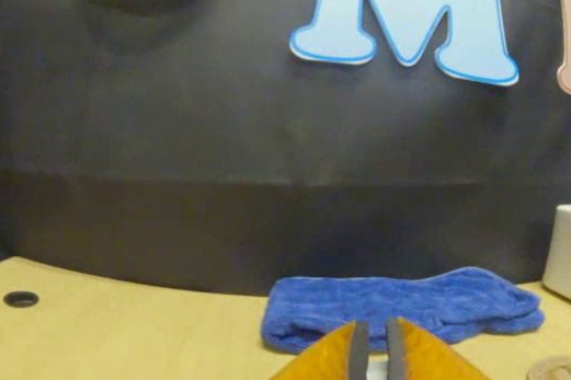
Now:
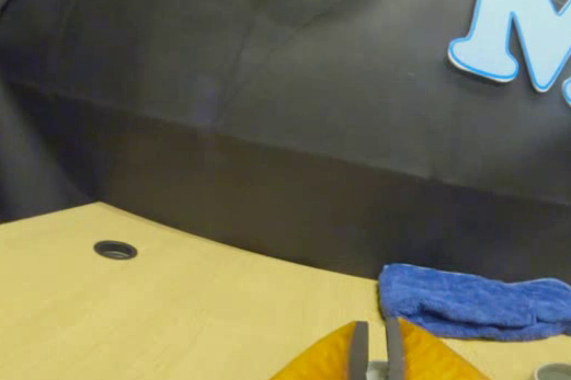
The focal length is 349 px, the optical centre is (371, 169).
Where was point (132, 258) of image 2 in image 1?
[35, 305]
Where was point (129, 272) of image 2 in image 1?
[35, 318]
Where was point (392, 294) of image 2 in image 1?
[271, 313]
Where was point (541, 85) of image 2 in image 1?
[408, 59]
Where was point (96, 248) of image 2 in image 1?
[6, 299]
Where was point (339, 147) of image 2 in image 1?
[193, 167]
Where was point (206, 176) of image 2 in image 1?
[86, 218]
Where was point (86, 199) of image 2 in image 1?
[3, 255]
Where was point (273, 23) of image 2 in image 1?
[113, 54]
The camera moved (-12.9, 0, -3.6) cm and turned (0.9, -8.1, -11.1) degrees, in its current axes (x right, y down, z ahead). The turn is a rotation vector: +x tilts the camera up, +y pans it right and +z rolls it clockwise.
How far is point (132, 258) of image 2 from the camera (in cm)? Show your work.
In image 1: (35, 305)
Lens distortion: too large to triangulate
Depth by eye: about 33.4 cm
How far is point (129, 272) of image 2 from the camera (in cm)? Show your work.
In image 1: (35, 318)
Lens distortion: too large to triangulate
Depth by eye: about 30.1 cm
